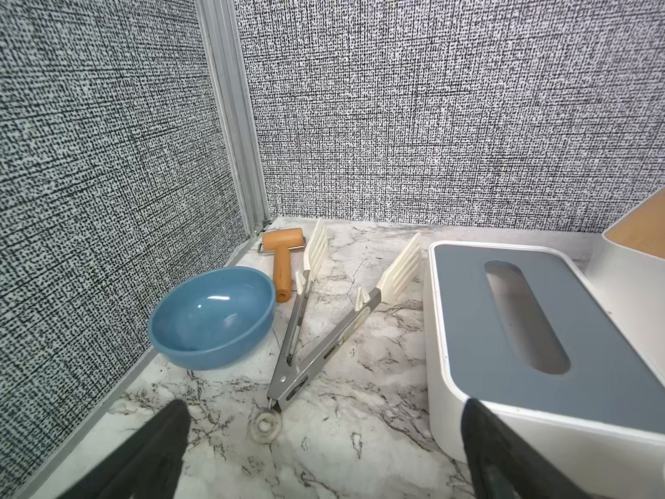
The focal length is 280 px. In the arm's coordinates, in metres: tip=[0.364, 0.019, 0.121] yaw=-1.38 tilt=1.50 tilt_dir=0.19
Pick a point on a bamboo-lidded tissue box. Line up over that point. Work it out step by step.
Bamboo-lidded tissue box: at (646, 272)
Spot straight below the gripper: below the picture
Offset right in the picture ≈ 0.231 m
Offset up in the picture ≈ 0.106 m
Picture right, in the arm's axes = (cos(yaw), sin(yaw)) = (cos(-1.38), sin(-1.38)) = (0.190, -0.982)
Picture up, in the arm's axes = (-sin(yaw), cos(yaw)) = (0.982, 0.190)
Move = offset right × picture right + offset up × picture up = 0.231 × (0.190, -0.982) + 0.106 × (0.982, 0.190) = (0.148, -0.207) m
New position = tip + move = (0.364, 0.019) + (0.148, -0.207) = (0.512, -0.188) m
Length of the move = √(0.148² + (-0.207)²) = 0.254 m
Already lined up (within 0.02 m)? 0.254 ≥ 0.02, so no
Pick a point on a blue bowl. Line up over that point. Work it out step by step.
Blue bowl: at (211, 319)
Spot straight below the gripper: below the picture
Offset right in the picture ≈ -0.119 m
Offset up in the picture ≈ 0.165 m
Picture right, in the arm's axes = (cos(yaw), sin(yaw)) = (cos(-1.38), sin(-1.38)) = (0.190, -0.982)
Picture up, in the arm's axes = (-sin(yaw), cos(yaw)) = (0.982, 0.190)
Move = offset right × picture right + offset up × picture up = -0.119 × (0.190, -0.982) + 0.165 × (0.982, 0.190) = (0.139, 0.148) m
New position = tip + move = (0.364, 0.019) + (0.139, 0.148) = (0.503, 0.167) m
Length of the move = √(0.139² + 0.148²) = 0.203 m
Already lined up (within 0.02 m)? 0.203 ≥ 0.02, so no
